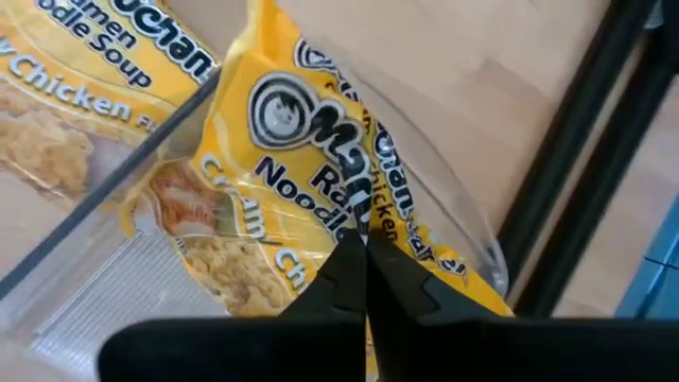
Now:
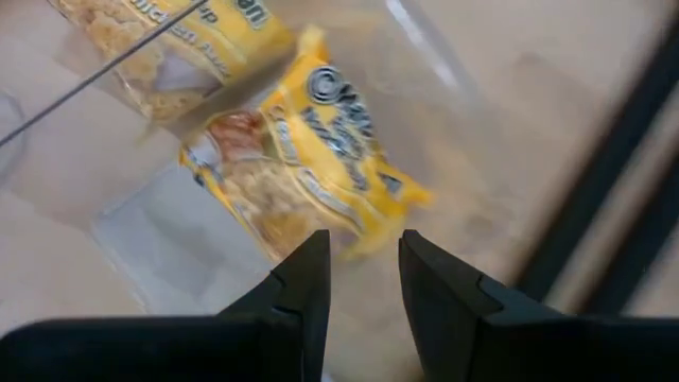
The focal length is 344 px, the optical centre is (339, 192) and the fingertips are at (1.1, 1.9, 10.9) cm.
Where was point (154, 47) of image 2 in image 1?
[76, 136]
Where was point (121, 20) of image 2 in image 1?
[18, 112]
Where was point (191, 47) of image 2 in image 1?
[125, 125]
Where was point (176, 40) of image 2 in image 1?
[103, 121]
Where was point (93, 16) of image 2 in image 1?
out of view
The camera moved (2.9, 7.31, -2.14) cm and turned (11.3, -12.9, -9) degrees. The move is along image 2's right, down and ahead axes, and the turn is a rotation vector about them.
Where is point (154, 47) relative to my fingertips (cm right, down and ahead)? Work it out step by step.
Match in image 1: (76, 136)
Lens distortion: small
Without the rotation = (76, 136) rotated by (-11.3, 12.9, 9) degrees = (191, 178)
Shift in y = 178 - 47 = 131 px
Pixels from centre = 178 - 192 = -14 px
Depth = (focal length · move down - pixels from centre · move ahead) / shift = (344 · 7.31 - (-14) · (-2.14)) / 131 = (2514.64 - 29.96) / 131 = 2484.68 / 131 = 19.0 cm
Right of the camera ≈ -10.4 cm
Down from the camera ≈ -8.1 cm
Offset = (right, down, depth) - fingertips = (-10.4, -8.1, 19.0) - (1.1, 1.9, 10.9) = (-11.5, -10.0, 8.1) cm
Would closing now pinch that exact spot? no
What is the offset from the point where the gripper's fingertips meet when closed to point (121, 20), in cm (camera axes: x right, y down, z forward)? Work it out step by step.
Match in image 1: (18, 112)
Lens distortion: small
Without the rotation = (18, 112) rotated by (-11.3, 12.9, 9) degrees = (155, 153)
Shift in y = 153 - 20 = 133 px
Pixels from centre = 153 - 192 = -39 px
Depth = (focal length · move down - pixels from centre · move ahead) / shift = (344 · 7.31 - (-39) · (-2.14)) / 133 = (2514.64 - 83.46) / 133 = 2431.18 / 133 = 18.3 cm
Right of the camera ≈ -11.8 cm
Down from the camera ≈ -9.3 cm
Offset = (right, down, depth) - fingertips = (-11.8, -9.3, 18.3) - (1.1, 1.9, 10.9) = (-12.9, -11.2, 7.4) cm
Would closing now pinch that exact spot? no
